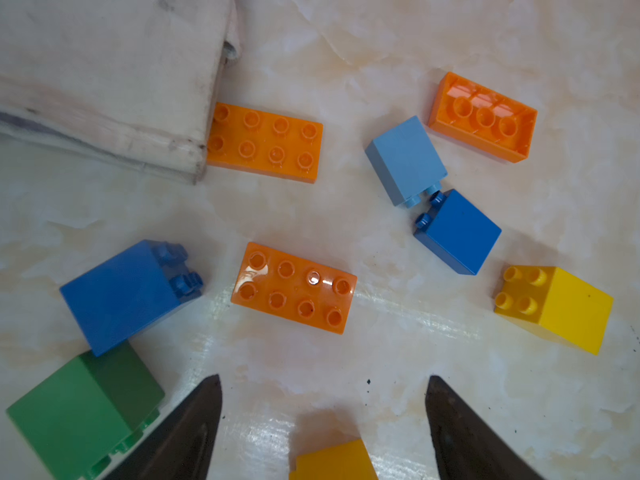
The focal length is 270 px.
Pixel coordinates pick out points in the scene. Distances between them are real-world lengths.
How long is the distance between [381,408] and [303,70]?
0.198m

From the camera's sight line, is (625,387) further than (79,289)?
Yes

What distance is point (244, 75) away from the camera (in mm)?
162

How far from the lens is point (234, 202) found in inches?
6.20

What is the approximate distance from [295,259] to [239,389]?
2.93 inches

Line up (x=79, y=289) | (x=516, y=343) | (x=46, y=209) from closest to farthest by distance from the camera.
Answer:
1. (x=79, y=289)
2. (x=46, y=209)
3. (x=516, y=343)

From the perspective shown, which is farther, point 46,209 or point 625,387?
point 625,387

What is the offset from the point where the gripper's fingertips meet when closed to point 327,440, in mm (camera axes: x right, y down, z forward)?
(3, 58, 59)

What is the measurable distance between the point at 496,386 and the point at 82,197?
26.4cm

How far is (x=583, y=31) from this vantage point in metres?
0.194

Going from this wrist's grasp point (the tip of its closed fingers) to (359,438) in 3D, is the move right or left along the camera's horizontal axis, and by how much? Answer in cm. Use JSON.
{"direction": "right", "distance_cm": 2.1}

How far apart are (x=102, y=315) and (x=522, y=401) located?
0.237m

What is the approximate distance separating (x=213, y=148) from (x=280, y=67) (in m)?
0.066

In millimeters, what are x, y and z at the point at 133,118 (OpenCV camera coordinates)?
(-79, -48, 114)

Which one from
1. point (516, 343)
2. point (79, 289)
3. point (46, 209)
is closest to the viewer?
point (79, 289)

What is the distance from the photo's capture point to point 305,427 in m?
0.155

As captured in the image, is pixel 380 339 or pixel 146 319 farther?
pixel 380 339

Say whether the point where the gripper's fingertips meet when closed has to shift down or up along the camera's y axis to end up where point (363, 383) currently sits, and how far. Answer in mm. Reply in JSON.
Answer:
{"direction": "down", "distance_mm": 30}

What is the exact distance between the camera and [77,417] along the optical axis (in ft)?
0.372

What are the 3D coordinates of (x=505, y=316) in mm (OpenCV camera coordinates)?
(113, 43, 162)

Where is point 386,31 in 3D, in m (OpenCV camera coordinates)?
(0.044, -0.129, 0.175)

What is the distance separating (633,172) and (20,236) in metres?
0.392

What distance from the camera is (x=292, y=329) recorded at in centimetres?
15.7

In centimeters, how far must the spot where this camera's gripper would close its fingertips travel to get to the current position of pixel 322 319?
5.4

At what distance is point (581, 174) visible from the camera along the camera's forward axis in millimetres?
186

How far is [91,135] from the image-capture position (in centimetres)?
10.8

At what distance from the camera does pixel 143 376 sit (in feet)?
0.457
